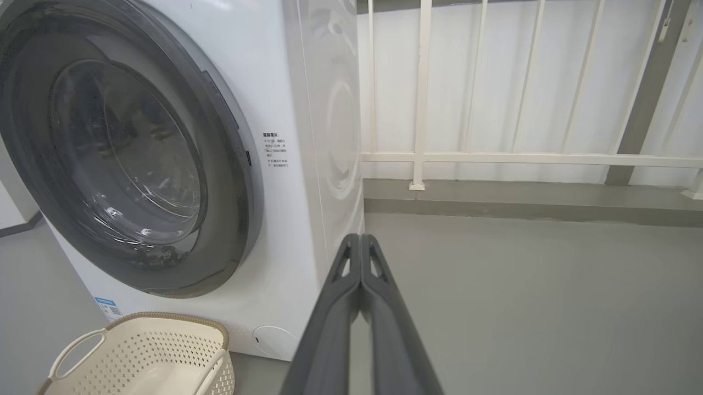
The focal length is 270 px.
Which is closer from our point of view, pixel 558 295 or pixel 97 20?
pixel 97 20

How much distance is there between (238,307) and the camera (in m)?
0.484

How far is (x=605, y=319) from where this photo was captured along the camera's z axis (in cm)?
58.7

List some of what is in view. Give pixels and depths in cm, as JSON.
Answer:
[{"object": "white railing", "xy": [494, 158], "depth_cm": 101.3}]

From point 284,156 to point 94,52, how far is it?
27.9cm

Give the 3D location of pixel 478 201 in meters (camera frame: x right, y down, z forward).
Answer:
(0.504, 0.020, 1.056)

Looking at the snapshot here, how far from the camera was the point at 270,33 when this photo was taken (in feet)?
0.934

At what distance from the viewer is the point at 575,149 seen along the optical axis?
0.999 m

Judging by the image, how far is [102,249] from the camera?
1.506 ft

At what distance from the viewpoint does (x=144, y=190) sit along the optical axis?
1.565 feet

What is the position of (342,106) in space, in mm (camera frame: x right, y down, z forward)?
(-14, -167, 501)

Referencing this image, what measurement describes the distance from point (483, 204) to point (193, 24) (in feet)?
3.492

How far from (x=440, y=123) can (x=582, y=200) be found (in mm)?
631

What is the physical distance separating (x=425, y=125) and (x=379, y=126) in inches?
7.29

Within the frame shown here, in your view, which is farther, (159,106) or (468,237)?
(468,237)

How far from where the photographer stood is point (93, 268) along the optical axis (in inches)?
21.00

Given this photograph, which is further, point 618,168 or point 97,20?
point 618,168

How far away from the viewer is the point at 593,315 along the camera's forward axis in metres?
0.600
